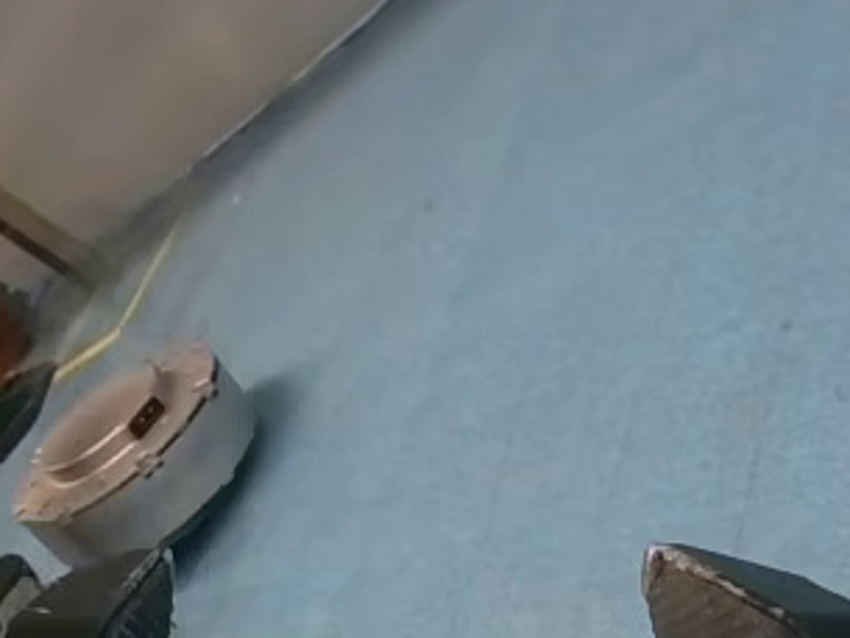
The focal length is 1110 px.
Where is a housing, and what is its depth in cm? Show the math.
Pixel: (135, 449)
Opposite edges: (48, 548), (227, 369)
Size in pixels = sqrt((227 - 48)^2 + (548 - 369)^2) = 253 px
True size ≈ 10.0 cm
Depth = focal length * true size / size in pixels = 1110 * 10.0 / 253 = 43.9 cm
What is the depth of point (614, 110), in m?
0.37
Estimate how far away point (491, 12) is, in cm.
52.2
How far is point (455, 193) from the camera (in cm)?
44.2
